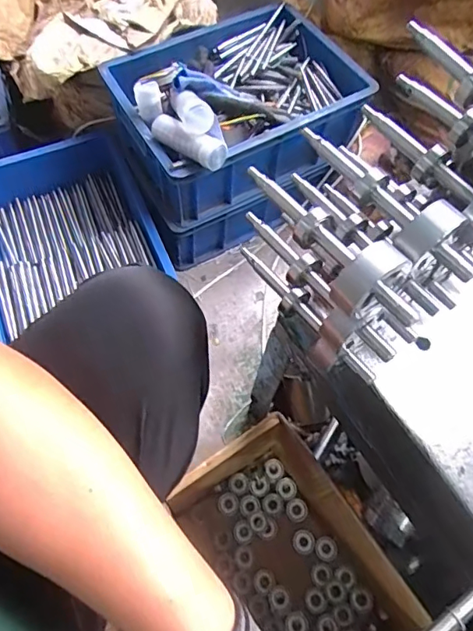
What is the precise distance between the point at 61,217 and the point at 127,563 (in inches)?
32.17

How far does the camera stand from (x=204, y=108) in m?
0.676

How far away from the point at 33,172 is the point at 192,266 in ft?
1.170

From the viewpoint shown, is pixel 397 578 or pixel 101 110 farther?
pixel 101 110

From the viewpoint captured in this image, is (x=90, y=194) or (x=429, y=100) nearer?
(x=429, y=100)

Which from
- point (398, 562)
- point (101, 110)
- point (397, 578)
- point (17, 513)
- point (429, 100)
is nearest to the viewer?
point (17, 513)

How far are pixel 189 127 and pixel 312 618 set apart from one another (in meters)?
0.709

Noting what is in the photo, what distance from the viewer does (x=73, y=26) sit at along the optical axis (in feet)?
2.861

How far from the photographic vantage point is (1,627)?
12.25 inches

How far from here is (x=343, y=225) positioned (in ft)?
1.282

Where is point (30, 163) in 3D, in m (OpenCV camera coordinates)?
(-0.395, -0.290, 0.910)

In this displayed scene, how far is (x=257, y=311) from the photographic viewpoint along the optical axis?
954mm

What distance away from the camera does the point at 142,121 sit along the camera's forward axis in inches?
29.35

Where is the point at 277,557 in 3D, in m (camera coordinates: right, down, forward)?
(0.059, 0.346, 0.760)

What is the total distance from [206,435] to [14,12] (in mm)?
1033

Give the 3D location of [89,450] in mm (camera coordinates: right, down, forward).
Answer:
(-98, 88, 335)

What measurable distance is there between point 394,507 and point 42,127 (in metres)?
0.973

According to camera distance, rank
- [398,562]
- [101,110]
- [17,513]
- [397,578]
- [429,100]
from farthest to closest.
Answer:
[101,110] > [398,562] > [397,578] > [429,100] > [17,513]

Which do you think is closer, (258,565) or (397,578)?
(397,578)

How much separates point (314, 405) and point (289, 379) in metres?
0.062

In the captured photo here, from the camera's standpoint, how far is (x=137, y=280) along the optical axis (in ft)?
1.390

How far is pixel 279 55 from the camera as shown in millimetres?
917

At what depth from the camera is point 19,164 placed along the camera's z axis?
90.3 centimetres
